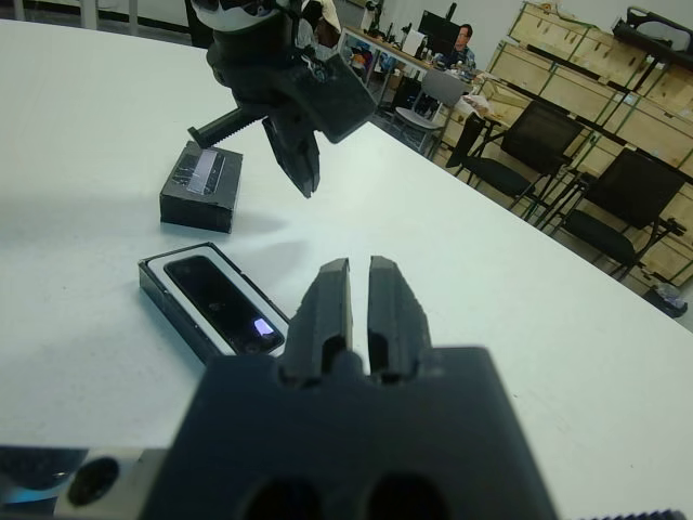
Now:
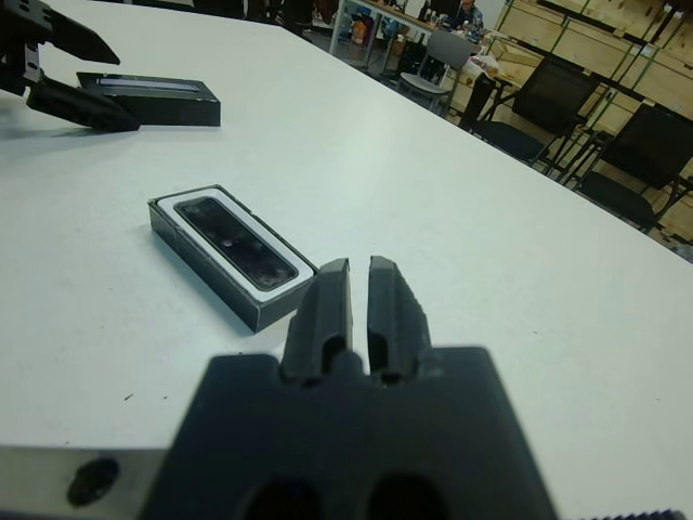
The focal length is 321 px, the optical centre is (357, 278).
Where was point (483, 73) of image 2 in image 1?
[474, 112]
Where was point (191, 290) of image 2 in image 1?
[174, 355]
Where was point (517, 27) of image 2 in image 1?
[507, 70]
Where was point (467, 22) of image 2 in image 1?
[460, 62]
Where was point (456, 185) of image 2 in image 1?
[443, 235]
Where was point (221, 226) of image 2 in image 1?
[210, 288]
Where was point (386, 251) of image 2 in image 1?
hidden
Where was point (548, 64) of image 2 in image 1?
[536, 107]
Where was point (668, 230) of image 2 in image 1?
[649, 268]
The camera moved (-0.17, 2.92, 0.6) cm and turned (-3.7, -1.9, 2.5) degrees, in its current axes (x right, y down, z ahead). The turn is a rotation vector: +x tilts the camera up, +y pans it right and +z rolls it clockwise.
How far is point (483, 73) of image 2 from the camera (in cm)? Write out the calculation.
In image 1: (474, 112)
Lens distortion: small
Corrected for the turn = (474, 112) rotated by (3.7, 1.9, -2.5) degrees = (483, 77)
Shift in y = 77 − 73 = 4 px, too small to triangulate
Estimated depth ≈ 217.6 cm
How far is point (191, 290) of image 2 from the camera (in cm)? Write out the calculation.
In image 1: (174, 355)
Lens distortion: small
Corrected for the turn = (174, 355) rotated by (3.7, 1.9, -2.5) degrees = (193, 340)
Shift in y = 340 − 290 = 50 px
Pixels from centre = 340 − 278 = 62 px
Depth = (focal length × move down − pixels from centre × move ahead) / shift = (321 × 2.92 − 62 × 0.6) / 50 = (937.32 − 37.2) / 50 = 900.12 / 50 = 18.0 cm
